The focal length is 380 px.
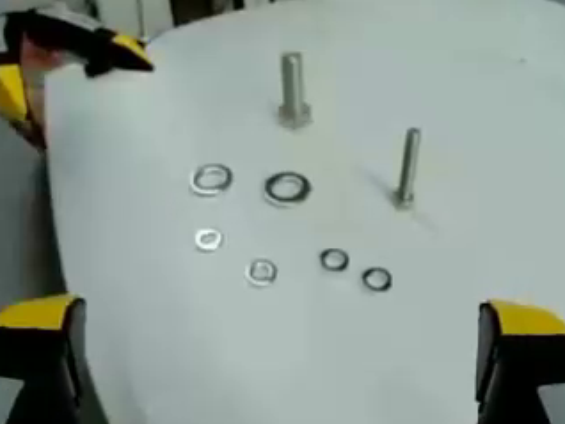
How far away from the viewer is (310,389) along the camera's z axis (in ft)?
0.584

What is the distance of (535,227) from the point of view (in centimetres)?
23.3

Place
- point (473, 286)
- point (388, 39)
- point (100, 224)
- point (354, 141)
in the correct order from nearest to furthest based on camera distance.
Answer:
point (473, 286) → point (100, 224) → point (354, 141) → point (388, 39)

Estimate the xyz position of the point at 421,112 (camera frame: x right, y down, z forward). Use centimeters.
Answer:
(14.0, -9.4, 34.8)

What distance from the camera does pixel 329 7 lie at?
63.0 cm

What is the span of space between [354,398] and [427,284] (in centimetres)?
8.2

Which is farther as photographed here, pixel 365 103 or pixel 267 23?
pixel 267 23

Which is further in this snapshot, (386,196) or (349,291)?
(386,196)

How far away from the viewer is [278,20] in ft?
1.921

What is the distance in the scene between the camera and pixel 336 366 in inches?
7.32

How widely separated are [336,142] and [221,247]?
141mm

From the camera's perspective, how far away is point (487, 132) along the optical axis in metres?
0.319

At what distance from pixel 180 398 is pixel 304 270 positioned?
10.6 centimetres

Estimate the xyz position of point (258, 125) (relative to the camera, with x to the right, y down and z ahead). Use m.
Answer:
(-0.023, -0.082, 0.350)

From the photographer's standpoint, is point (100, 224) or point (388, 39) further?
point (388, 39)

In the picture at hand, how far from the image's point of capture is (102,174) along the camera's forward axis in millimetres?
311

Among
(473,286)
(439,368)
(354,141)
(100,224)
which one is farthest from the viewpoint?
(354,141)

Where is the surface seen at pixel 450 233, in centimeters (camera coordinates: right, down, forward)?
(11.4, 1.8, 24.1)

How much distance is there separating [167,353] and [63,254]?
0.120 meters

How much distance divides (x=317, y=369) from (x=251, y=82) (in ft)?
1.089

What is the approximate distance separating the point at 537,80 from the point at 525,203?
0.258 meters

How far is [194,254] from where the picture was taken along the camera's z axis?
24.5 cm

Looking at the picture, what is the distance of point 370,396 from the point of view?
172mm
